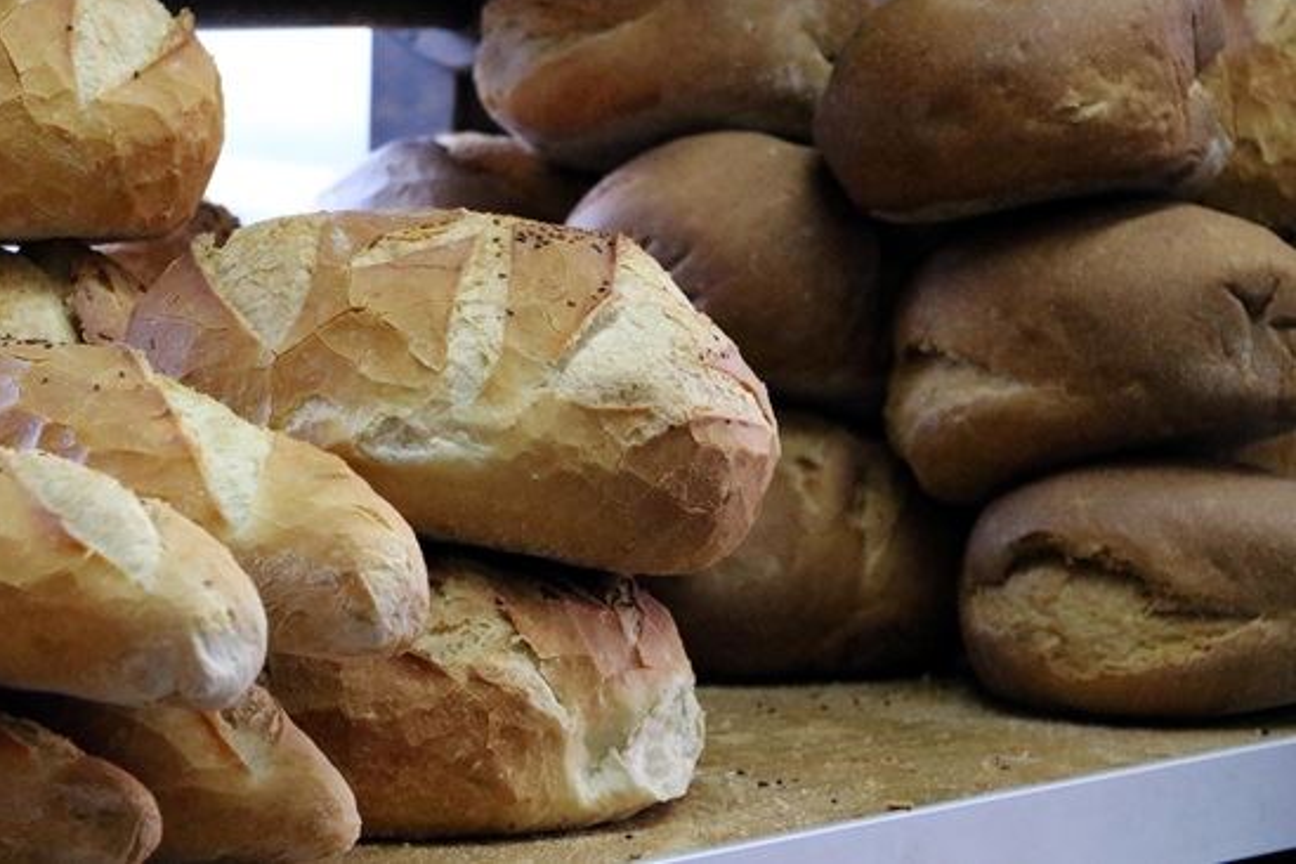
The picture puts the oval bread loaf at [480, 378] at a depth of 159cm.
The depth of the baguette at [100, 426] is 144cm.
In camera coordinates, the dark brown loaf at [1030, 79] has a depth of 186cm.
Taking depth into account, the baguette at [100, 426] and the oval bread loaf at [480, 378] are 21cm apart.
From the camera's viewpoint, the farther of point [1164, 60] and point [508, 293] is point [1164, 60].
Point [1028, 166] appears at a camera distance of 188cm.
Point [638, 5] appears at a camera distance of 202cm.
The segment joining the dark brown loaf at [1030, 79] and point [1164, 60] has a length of 7cm.
